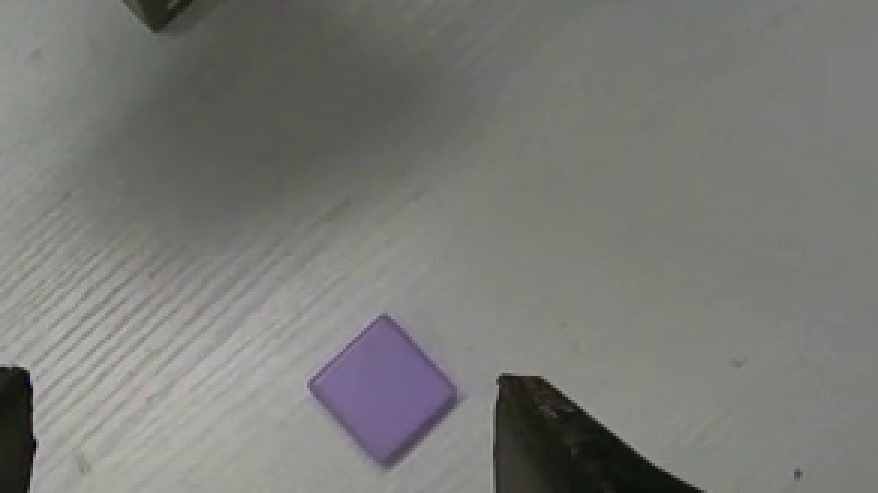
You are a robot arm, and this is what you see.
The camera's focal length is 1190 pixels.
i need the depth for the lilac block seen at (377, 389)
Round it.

Around 32 cm

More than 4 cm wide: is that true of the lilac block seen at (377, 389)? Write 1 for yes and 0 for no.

0

